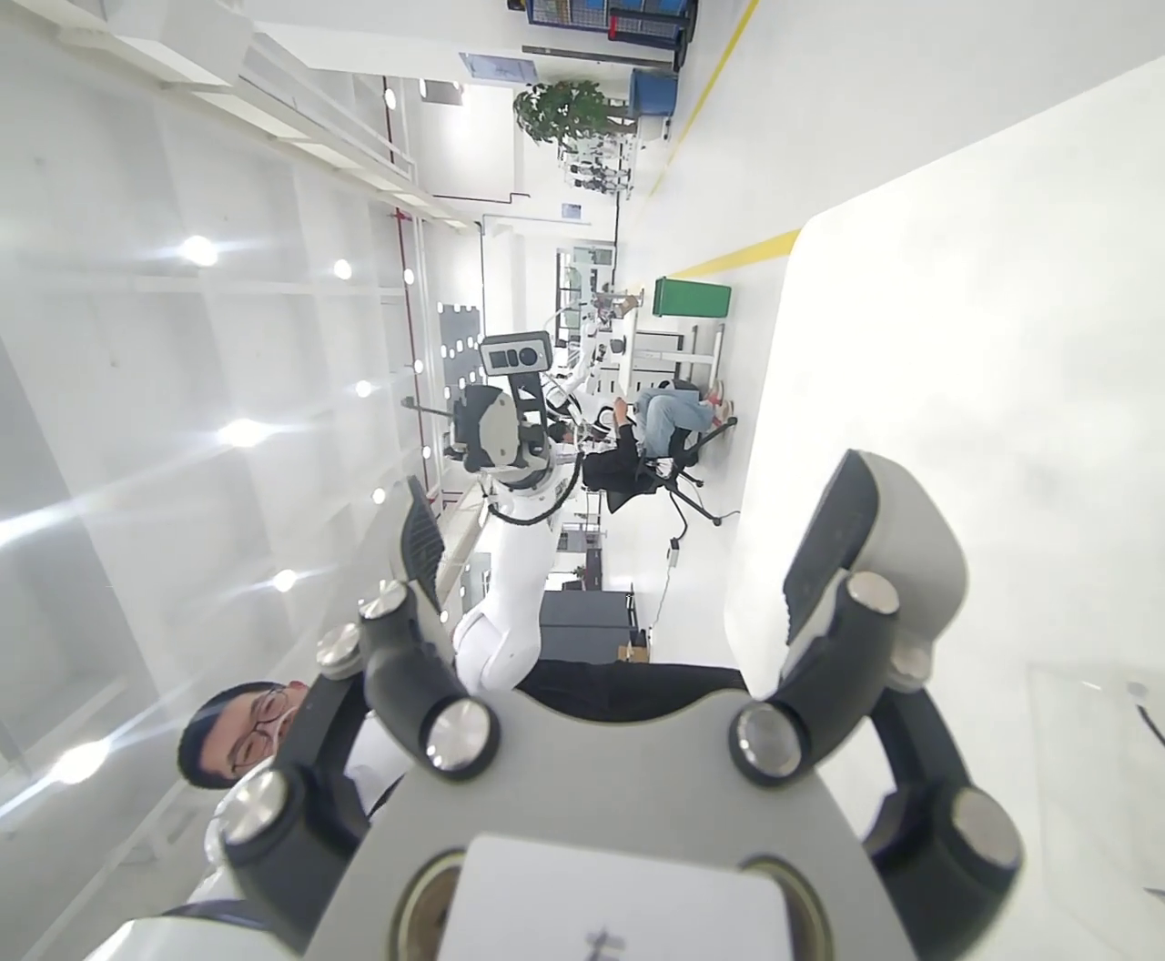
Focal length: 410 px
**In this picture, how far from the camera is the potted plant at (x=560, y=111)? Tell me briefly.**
The z-distance from the camera to the potted plant at (x=560, y=111) is 4391 millimetres.

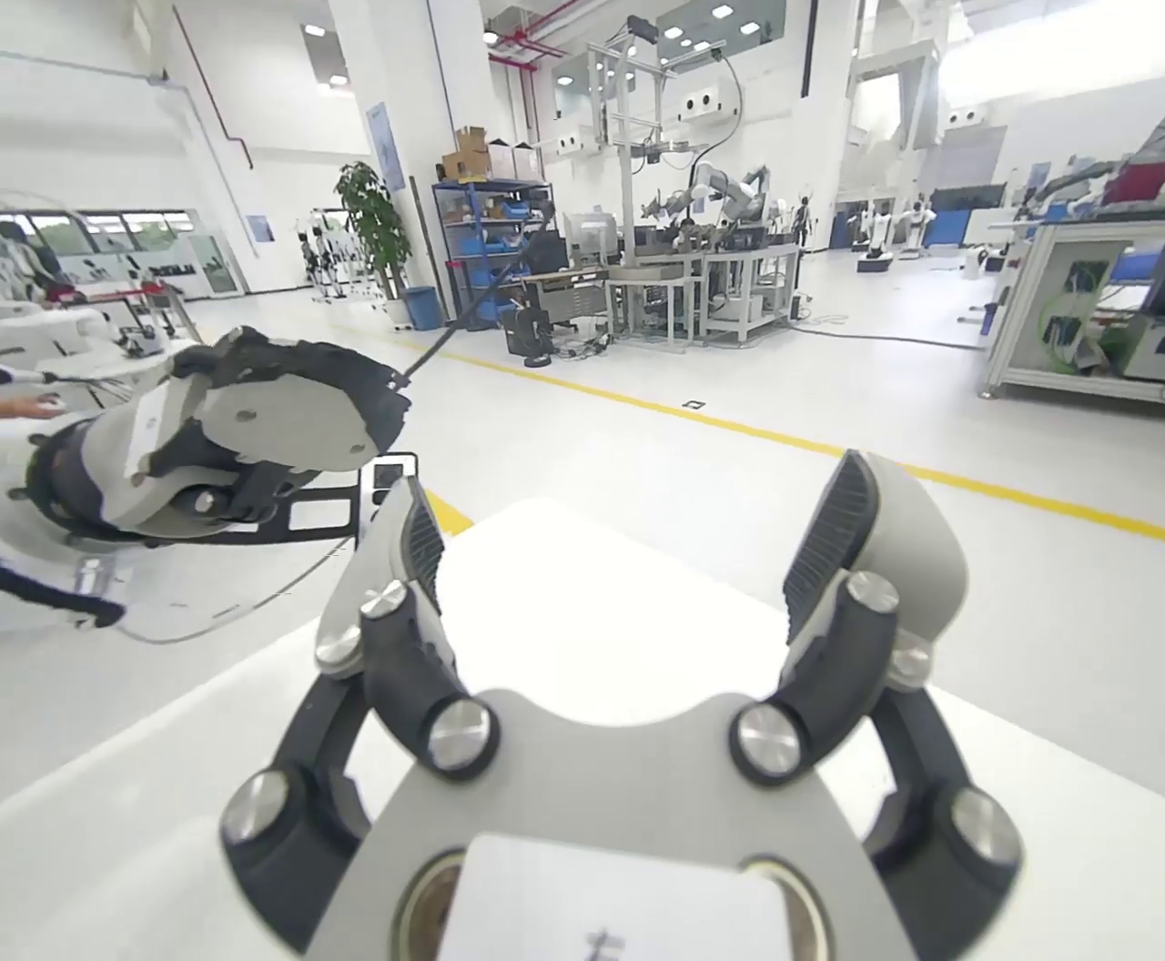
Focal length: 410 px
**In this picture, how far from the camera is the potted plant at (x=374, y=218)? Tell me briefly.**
The z-distance from the camera to the potted plant at (x=374, y=218) is 4435 millimetres.

